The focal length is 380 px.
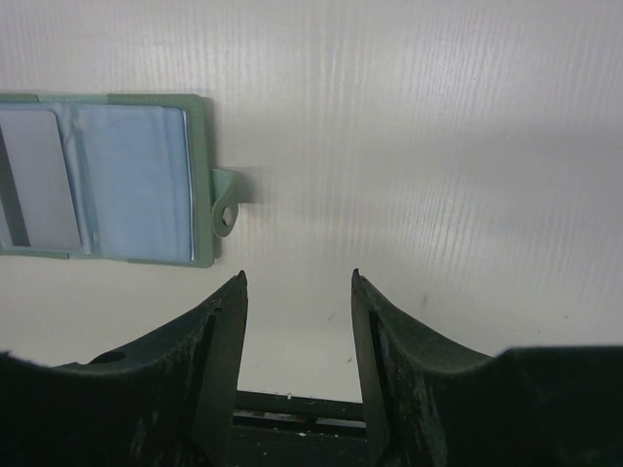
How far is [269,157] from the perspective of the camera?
229mm

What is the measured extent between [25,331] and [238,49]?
0.832 ft

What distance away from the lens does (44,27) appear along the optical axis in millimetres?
216

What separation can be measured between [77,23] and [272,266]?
180mm

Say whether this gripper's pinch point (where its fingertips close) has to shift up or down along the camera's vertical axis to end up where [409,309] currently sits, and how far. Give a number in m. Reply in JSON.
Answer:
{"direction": "down", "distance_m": 0.030}

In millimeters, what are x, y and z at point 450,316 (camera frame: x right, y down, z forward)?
(90, 54, 252)

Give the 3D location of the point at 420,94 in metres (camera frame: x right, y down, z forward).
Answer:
(0.059, -0.079, 0.213)

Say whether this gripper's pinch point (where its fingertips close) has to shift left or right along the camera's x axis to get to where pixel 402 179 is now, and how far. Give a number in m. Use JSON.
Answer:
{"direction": "right", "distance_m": 0.059}

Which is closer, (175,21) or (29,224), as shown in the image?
(175,21)

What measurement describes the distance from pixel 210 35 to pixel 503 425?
0.755ft

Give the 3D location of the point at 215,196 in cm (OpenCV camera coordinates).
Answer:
(-6.1, -2.4, 23.6)

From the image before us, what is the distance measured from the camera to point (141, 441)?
2.40 inches

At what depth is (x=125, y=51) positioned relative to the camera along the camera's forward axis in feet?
0.711

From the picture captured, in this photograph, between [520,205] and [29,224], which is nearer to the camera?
[520,205]

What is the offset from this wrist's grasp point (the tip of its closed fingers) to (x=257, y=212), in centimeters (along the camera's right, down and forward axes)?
(-2.9, -3.4, 9.1)

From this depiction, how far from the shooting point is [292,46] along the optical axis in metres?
0.210

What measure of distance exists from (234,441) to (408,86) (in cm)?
28.4

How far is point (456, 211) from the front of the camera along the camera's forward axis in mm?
231

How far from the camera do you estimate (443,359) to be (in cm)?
7.1

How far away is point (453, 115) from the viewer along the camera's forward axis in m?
0.215

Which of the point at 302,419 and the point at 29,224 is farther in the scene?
the point at 302,419

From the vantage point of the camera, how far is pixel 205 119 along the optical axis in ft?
0.733

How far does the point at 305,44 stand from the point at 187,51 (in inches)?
2.64

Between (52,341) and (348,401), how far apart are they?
22.4cm

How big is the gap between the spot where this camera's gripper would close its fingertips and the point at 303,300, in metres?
0.109

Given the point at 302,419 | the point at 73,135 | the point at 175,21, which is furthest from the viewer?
the point at 302,419

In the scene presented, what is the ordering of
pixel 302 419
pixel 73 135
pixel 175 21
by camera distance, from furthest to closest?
pixel 302 419 → pixel 73 135 → pixel 175 21
